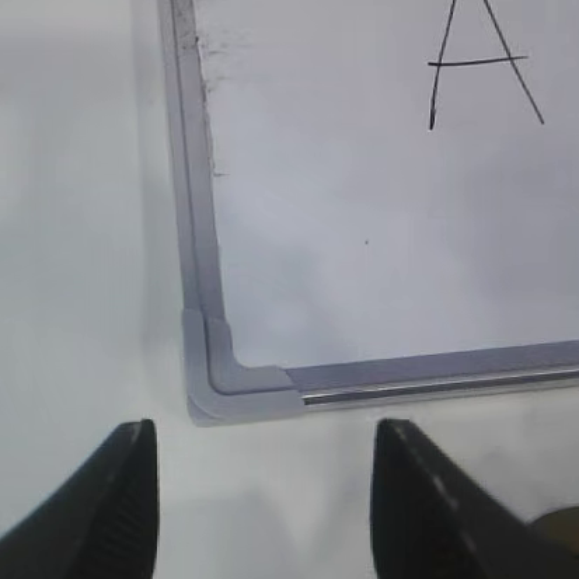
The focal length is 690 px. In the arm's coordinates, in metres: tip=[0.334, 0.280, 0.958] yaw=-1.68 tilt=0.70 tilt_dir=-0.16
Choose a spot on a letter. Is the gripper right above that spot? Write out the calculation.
Letter: pixel (478, 53)
Going straight down, the gripper lands at: (240, 501)
Gap right in the image ≈ 0.114 m
Gap up in the image ≈ 0.213 m
Image right, in the arm's axes = (cos(yaw), sin(yaw)) = (cos(-1.68), sin(-1.68)) = (-0.109, -0.994)
Image up, in the arm's axes = (-sin(yaw), cos(yaw)) = (0.994, -0.109)
Move = gap right × image right + gap up × image up = 0.114 × (-0.109, -0.994) + 0.213 × (0.994, -0.109) = (0.199, -0.137) m
Target = tip + move = (0.334, 0.280) + (0.199, -0.137) = (0.533, 0.143) m
Length of the move = √(0.199² + (-0.137)²) = 0.242 m
Lined up (within 0.02 m)? 0.242 ≥ 0.02, so no
